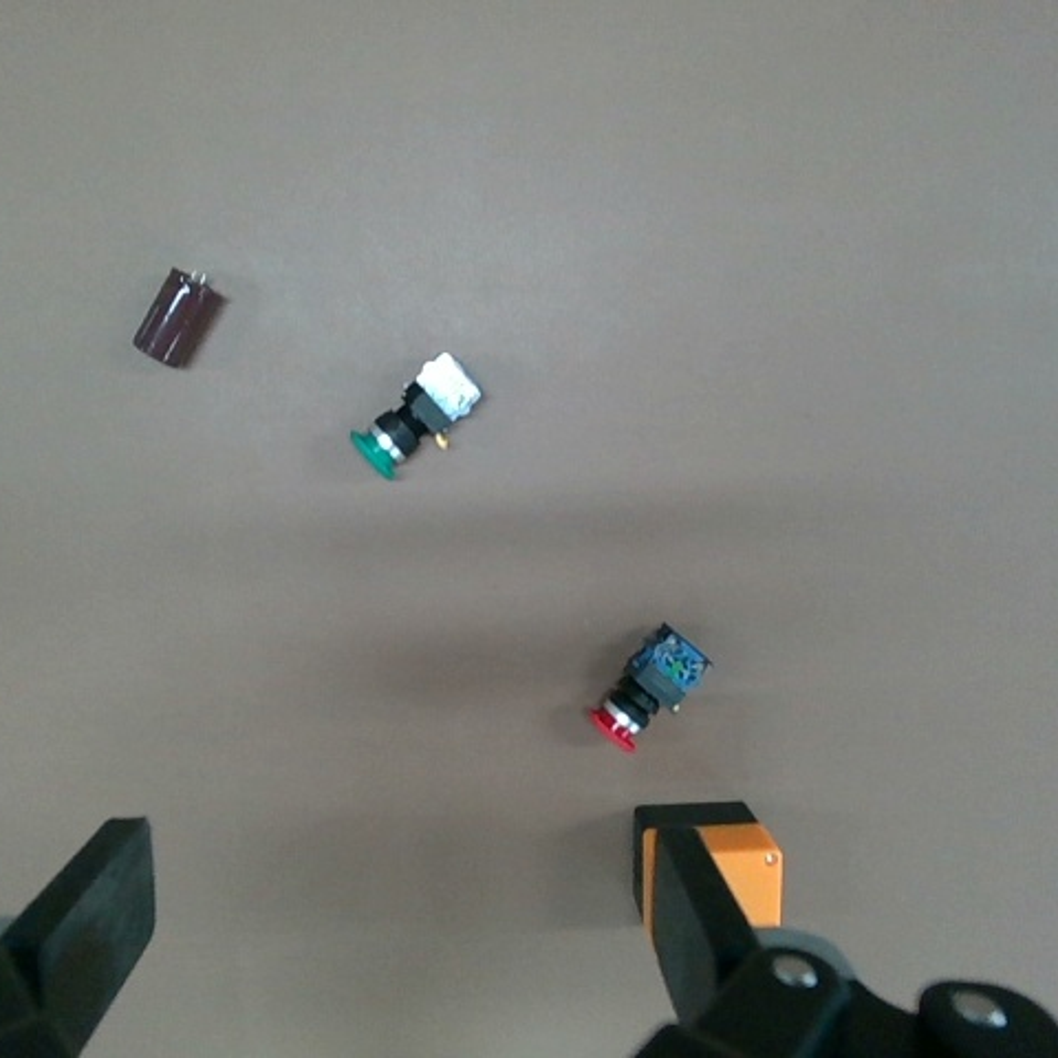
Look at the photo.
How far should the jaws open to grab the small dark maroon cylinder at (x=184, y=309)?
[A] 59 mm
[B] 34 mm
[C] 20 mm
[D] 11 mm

B

